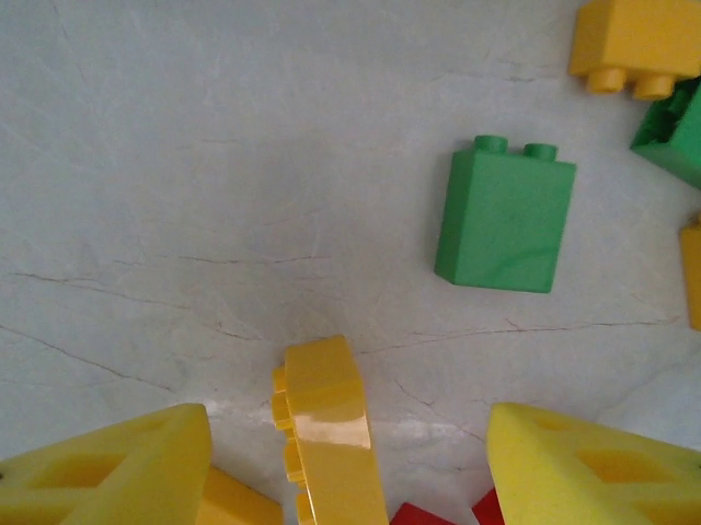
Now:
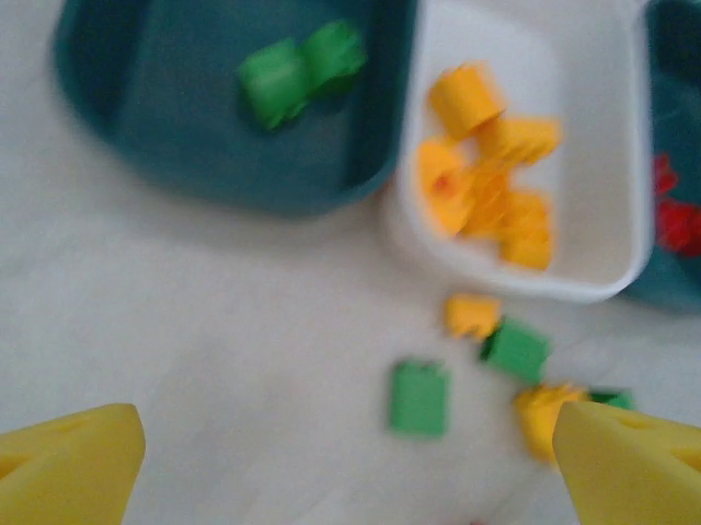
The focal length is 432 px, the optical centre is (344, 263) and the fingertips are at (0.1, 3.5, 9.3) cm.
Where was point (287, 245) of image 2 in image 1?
out of view
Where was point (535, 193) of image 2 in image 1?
out of view
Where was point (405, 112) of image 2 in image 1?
out of view
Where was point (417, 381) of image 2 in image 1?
[500, 177]
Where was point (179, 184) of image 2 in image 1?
out of view
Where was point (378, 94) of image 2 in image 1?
out of view
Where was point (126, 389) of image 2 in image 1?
out of view
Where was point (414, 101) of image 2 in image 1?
out of view
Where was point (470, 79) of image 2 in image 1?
out of view
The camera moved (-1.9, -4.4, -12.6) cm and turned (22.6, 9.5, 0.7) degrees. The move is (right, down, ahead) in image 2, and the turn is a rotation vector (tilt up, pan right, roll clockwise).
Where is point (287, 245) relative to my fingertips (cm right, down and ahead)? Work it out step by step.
In image 1: out of view, so can't triangulate
Estimated depth ≈ 26.0 cm
Right of the camera = (x − centre x) × depth / focal length = (287 − 344) × 26.0 / 432 = -3.4 cm
Down from the camera = (y − centre y) × depth / focal length = (245 − 263) × 26.0 / 432 = -1.1 cm
From the fingertips = (right, down, depth) − fingertips = (-3.4, -1.1, 26.0) − (0.1, 3.5, 9.3) = (-3.5, -4.6, 16.7) cm
Would the fingertips close on that exact spot? no
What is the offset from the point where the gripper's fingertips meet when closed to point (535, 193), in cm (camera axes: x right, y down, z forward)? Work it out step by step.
In image 1: out of view, so can't triangulate
Estimated depth ≈ 29.8 cm
Right of the camera = (x − centre x) × depth / focal length = (535 − 344) × 29.8 / 432 = 13.2 cm
Down from the camera = (y − centre y) × depth / focal length = (193 − 263) × 29.8 / 432 = -4.8 cm
From the fingertips = (right, down, depth) − fingertips = (13.2, -4.8, 29.8) − (0.1, 3.5, 9.3) = (13.1, -8.3, 20.5) cm
Would the fingertips close on that exact spot? no
